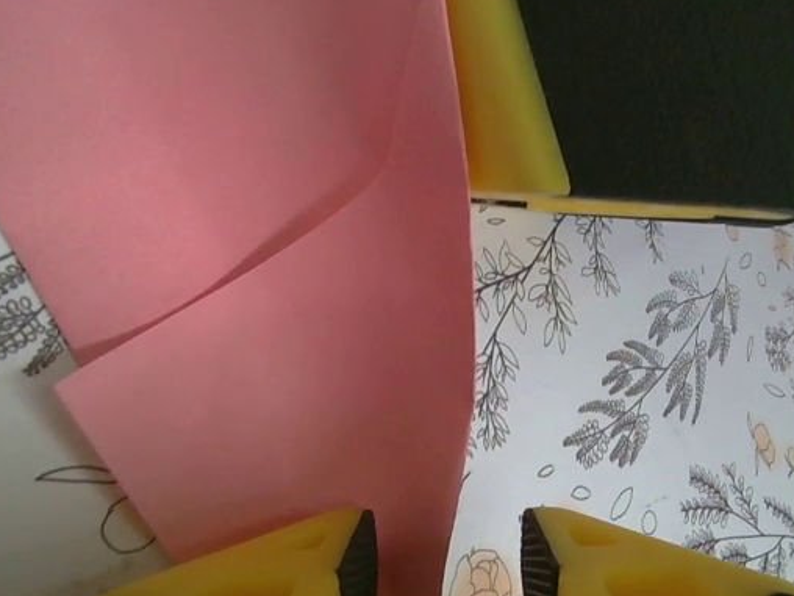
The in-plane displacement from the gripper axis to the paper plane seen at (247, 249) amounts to 0.035 meters left and 0.036 meters up.
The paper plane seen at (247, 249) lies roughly 0.058 meters from the fingertips.
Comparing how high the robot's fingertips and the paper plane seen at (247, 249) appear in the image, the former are lower.
